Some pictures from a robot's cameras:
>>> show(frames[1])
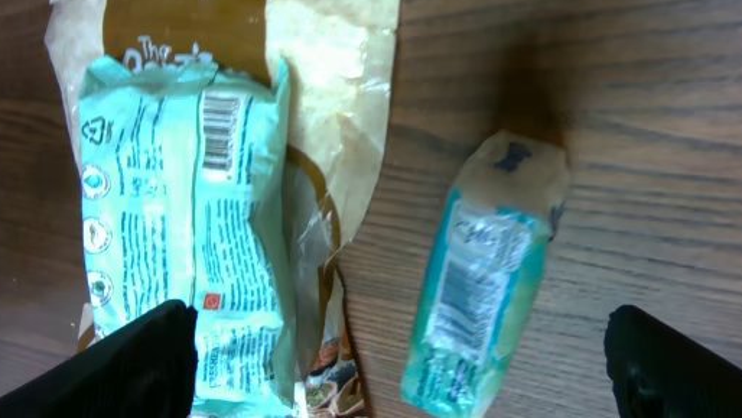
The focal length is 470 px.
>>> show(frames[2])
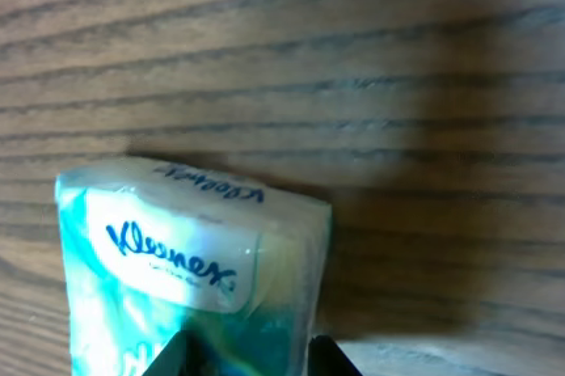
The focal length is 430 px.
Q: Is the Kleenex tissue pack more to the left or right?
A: left
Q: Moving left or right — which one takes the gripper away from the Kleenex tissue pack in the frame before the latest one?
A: left
